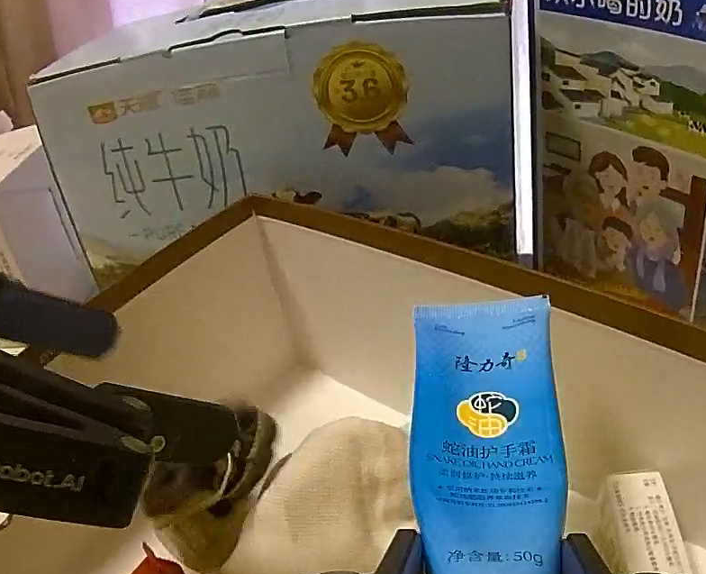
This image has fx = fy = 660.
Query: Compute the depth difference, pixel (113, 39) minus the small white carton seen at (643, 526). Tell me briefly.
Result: 16.4 cm farther.
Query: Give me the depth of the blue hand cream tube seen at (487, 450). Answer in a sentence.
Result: It's 15.4 cm away.
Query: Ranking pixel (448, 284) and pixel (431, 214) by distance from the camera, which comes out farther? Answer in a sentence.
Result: That's pixel (431, 214).
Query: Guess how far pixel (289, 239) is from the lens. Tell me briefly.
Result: Roughly 35.1 cm from the viewpoint.
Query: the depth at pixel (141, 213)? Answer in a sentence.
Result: Pixel (141, 213) sits about 39.5 cm away.
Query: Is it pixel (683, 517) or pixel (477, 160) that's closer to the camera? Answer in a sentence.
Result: Pixel (683, 517) is closest.
